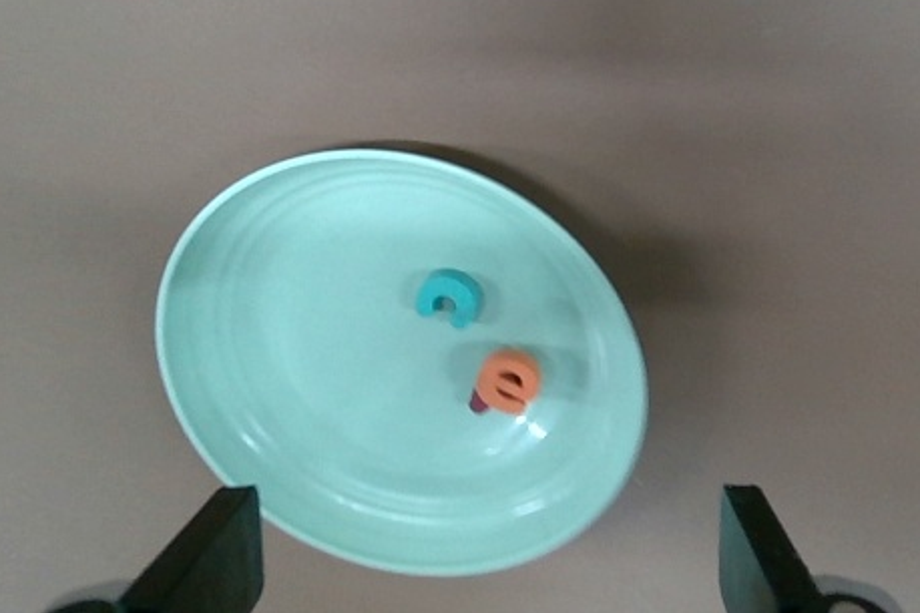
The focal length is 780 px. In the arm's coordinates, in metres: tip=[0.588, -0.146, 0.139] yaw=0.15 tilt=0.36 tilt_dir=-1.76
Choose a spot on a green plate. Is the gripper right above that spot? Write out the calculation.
Green plate: at (298, 322)
Where the gripper would land: (556, 238)
Error right in the image ≈ -0.109 m
Error up in the image ≈ -0.050 m
Image right, in the arm's axes = (cos(yaw), sin(yaw)) = (cos(0.15), sin(0.15)) = (0.989, 0.149)
Image up, in the arm's axes = (-sin(yaw), cos(yaw)) = (-0.149, 0.989)
Move = error right × image right + error up × image up = -0.109 × (0.989, 0.149) + (-0.050) × (-0.149, 0.989) = (-0.100, -0.066) m
Goal = tip + move = (0.588, -0.146) + (-0.100, -0.066) = (0.488, -0.212) m
Length of the move = √((-0.100)² + (-0.066)²) = 0.120 m
Lined up (within 0.02 m)? 0.120 ≥ 0.02, so no
